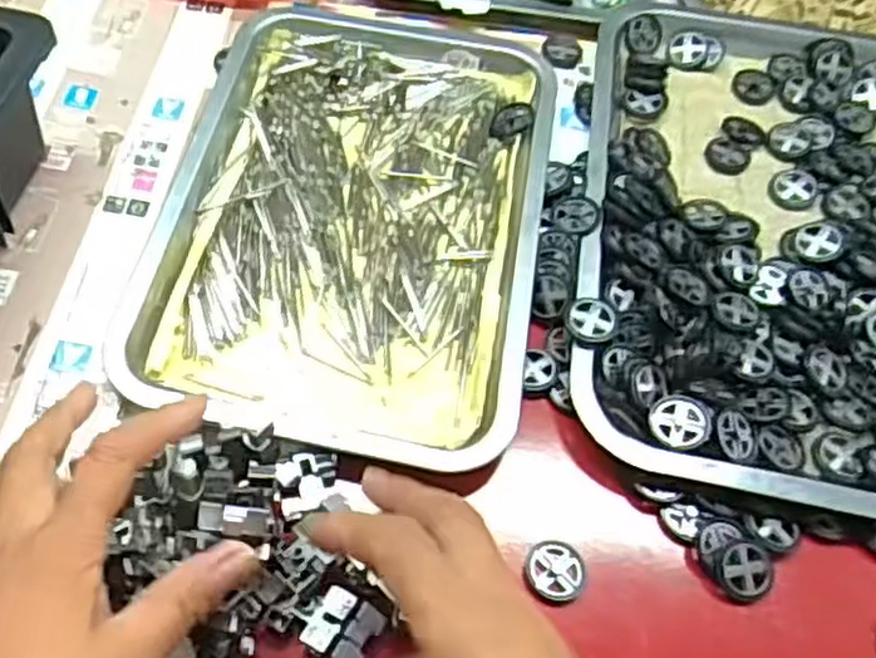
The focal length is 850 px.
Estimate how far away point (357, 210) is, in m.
0.489
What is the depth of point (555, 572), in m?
0.393
